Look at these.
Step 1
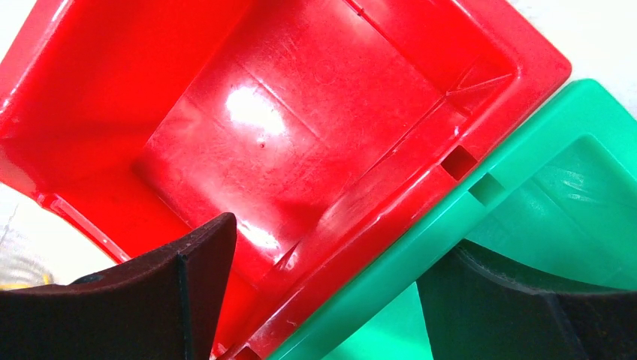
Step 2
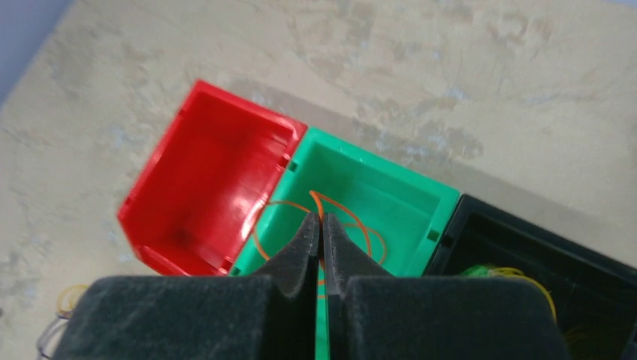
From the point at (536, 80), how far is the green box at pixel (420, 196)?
The distance is about 17.4 cm.
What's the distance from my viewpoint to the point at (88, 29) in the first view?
Maybe 11.2 cm.
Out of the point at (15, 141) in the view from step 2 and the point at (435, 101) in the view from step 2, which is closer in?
The nearer one is the point at (435, 101) in the view from step 2.
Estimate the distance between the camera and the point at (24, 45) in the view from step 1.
Estimated at 10.7 cm.
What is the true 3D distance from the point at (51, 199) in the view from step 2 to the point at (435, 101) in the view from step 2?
About 46.8 cm apart.
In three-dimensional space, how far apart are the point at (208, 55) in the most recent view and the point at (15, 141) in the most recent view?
The distance is about 30.3 cm.
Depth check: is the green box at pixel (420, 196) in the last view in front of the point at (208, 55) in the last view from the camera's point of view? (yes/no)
yes
